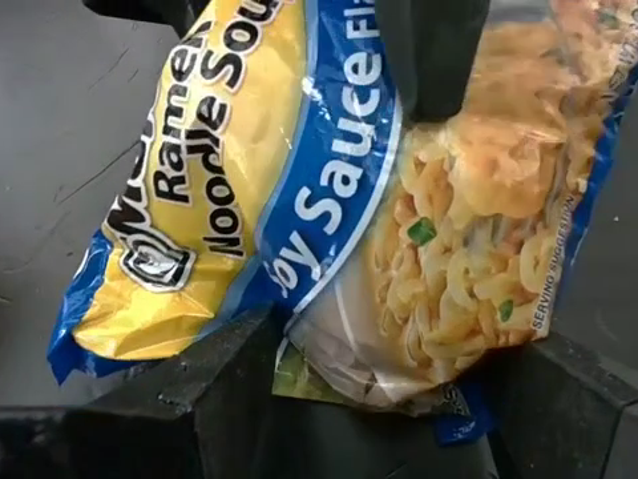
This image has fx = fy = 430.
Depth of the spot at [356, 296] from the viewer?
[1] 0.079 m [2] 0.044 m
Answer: 1
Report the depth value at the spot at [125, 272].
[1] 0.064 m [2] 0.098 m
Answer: 2
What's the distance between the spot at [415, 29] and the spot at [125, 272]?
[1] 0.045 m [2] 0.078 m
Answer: 2
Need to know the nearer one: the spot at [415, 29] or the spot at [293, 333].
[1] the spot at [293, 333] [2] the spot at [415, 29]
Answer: 2
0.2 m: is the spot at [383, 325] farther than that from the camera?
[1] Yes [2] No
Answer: 2
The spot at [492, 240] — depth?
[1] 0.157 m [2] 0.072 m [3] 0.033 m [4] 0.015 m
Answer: 2
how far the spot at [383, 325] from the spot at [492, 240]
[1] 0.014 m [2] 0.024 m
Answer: 2
